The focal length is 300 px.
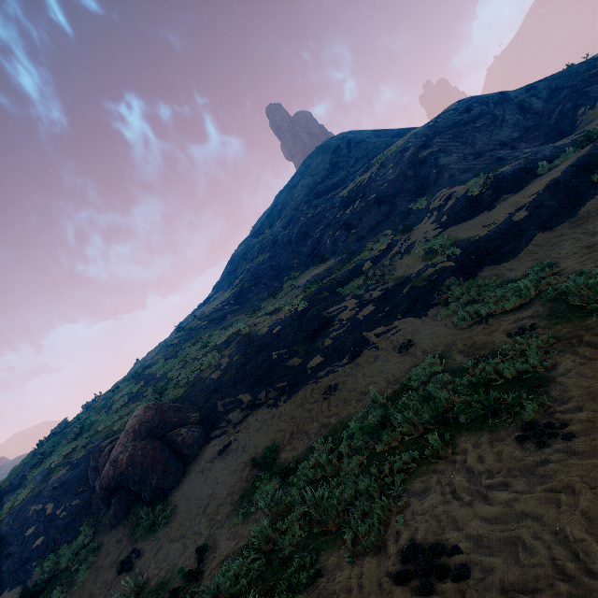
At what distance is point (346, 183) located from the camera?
32312 millimetres

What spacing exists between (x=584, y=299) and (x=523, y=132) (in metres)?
21.8

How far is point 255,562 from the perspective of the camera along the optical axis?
4.57 m

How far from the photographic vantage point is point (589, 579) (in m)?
2.04

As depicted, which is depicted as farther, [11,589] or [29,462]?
[29,462]

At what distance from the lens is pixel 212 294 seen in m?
38.1

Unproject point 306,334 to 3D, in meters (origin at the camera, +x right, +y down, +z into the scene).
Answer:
(0.31, 1.61, 13.39)

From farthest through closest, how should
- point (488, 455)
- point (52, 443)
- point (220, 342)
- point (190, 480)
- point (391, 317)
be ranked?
point (52, 443), point (220, 342), point (391, 317), point (190, 480), point (488, 455)

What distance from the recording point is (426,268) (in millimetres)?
12172

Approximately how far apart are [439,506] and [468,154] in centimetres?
2180

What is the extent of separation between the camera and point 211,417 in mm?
12047

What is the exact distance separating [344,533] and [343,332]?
8.35 metres

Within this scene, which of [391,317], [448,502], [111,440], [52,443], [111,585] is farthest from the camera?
[52,443]

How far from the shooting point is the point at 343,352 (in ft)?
37.1

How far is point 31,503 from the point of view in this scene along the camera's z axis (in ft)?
44.0

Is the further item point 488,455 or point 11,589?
point 11,589

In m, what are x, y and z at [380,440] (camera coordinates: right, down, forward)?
(1.56, 2.71, 5.71)

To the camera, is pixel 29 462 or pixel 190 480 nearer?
pixel 190 480

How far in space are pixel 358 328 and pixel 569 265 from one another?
21.3 ft

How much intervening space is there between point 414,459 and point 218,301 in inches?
1113

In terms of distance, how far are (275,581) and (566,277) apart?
27.7 ft

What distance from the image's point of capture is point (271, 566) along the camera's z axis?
439 cm

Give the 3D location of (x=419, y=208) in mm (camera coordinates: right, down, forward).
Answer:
(7147, -5367, 17797)
